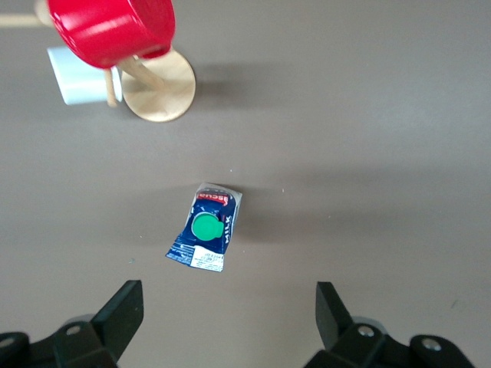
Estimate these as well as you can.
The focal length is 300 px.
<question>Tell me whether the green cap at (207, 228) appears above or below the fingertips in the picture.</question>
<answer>above</answer>
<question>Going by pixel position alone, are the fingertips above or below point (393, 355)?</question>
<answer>above</answer>
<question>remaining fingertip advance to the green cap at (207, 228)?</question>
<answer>~0.182 m</answer>
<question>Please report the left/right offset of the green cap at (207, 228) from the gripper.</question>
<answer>0.037 m to the left</answer>
